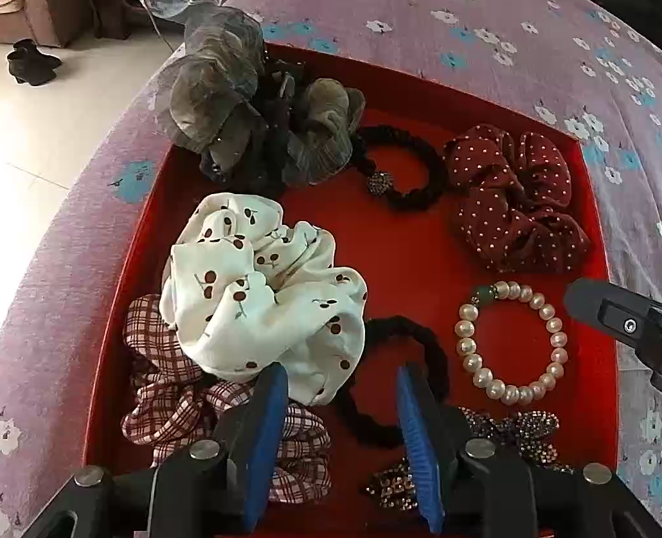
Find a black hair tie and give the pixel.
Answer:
(410,328)

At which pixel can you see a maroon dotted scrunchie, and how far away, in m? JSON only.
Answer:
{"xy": [517, 202], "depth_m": 0.193}

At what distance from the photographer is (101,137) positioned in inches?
42.14

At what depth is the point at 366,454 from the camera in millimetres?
155

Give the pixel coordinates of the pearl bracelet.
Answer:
[508, 340]

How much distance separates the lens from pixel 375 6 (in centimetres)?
29.4

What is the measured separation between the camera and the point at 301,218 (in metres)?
0.192

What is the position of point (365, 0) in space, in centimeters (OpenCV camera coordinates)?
(2.9, -24.2, 29.6)

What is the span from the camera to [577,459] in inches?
6.38

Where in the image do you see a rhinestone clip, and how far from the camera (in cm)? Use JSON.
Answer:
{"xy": [514, 434], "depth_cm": 14.2}

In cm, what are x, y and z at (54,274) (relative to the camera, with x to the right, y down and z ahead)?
(-13.9, 0.3, 16.3)

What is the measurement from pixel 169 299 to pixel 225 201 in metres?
0.046

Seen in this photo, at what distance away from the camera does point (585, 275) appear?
19.4 cm

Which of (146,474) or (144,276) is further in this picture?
(144,276)

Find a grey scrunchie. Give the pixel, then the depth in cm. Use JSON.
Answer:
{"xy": [244, 99], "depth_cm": 15.3}

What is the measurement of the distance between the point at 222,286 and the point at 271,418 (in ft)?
0.141

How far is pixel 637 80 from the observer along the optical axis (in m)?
0.358

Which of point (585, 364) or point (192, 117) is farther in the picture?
point (585, 364)

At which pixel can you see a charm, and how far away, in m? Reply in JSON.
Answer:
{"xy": [402, 170], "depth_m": 0.213}

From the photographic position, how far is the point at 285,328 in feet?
0.381

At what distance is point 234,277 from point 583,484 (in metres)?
0.109

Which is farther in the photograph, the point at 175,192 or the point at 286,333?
the point at 175,192

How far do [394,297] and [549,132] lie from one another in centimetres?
15.2
